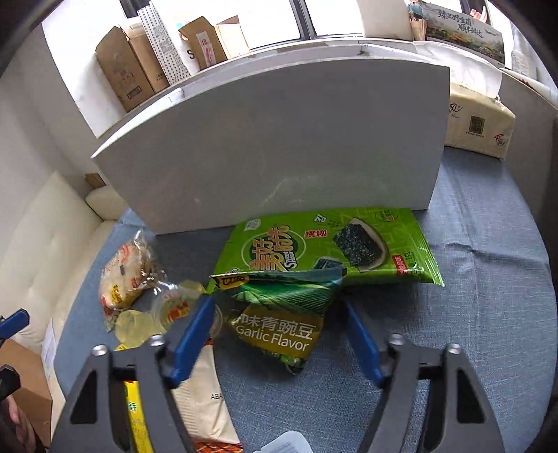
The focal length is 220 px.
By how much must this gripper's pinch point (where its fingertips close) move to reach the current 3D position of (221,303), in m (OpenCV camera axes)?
(-0.041, 0.009, 0.021)

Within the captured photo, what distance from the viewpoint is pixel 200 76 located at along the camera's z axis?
0.33 m

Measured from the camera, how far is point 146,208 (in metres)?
0.19

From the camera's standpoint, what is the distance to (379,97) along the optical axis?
8.7cm

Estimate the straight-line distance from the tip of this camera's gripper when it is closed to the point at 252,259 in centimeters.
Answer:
3.1

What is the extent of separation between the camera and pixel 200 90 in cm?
25.4

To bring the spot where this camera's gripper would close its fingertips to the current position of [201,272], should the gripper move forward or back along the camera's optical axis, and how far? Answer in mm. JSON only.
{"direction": "forward", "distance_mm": 44}

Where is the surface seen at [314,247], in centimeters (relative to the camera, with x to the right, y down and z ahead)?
(2.5, 0.4, 13.4)

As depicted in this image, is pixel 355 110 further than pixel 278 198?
No

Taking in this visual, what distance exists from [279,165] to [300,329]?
101 mm

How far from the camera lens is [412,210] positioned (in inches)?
5.94

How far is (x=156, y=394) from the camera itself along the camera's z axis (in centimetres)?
4.5

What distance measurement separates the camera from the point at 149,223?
209 millimetres

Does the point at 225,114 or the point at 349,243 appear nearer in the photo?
the point at 225,114

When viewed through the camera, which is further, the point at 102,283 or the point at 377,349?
the point at 102,283

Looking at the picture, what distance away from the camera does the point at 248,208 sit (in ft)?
0.57

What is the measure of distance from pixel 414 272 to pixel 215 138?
0.14 m

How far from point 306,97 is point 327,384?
16.0 centimetres

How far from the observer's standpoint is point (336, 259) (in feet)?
0.40

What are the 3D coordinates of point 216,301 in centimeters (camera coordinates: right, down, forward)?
(-4.4, 4.5, 15.2)

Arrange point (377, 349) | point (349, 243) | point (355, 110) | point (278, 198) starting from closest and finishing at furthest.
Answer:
point (377, 349), point (355, 110), point (349, 243), point (278, 198)

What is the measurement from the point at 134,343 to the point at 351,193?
0.644 ft

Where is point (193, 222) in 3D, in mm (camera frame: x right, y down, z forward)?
(-79, -18, 196)

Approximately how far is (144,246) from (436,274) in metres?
0.25

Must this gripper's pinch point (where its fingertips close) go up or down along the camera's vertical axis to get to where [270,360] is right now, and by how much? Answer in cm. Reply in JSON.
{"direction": "down", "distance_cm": 3.7}

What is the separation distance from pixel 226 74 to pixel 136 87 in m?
0.65

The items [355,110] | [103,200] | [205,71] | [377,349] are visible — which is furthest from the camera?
[103,200]
